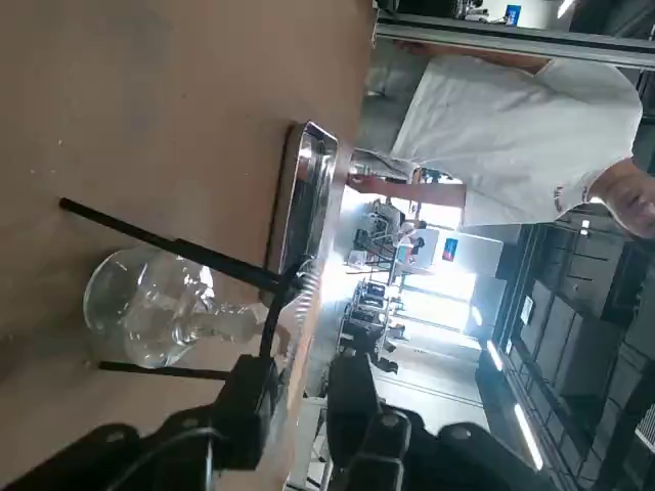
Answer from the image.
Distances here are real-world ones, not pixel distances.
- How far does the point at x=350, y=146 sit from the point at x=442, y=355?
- 20.0 feet
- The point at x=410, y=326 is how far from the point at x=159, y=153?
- 20.9 feet
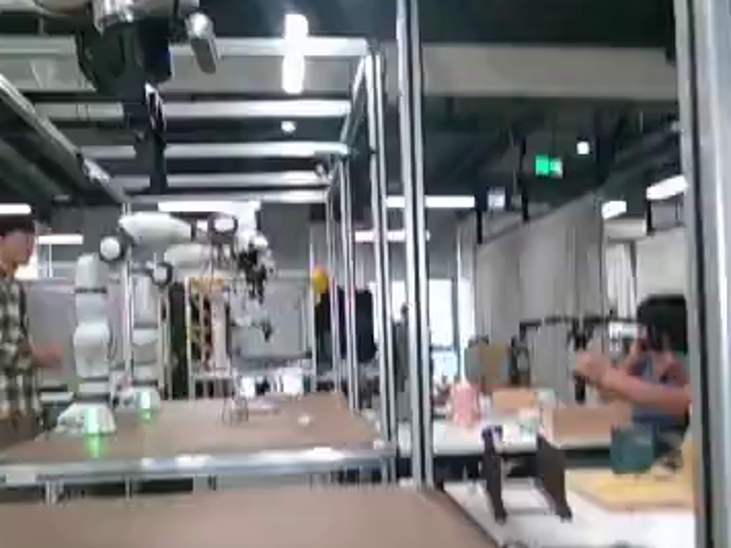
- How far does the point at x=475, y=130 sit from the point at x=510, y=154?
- 1.1 feet
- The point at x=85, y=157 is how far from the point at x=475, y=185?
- 11.0 feet
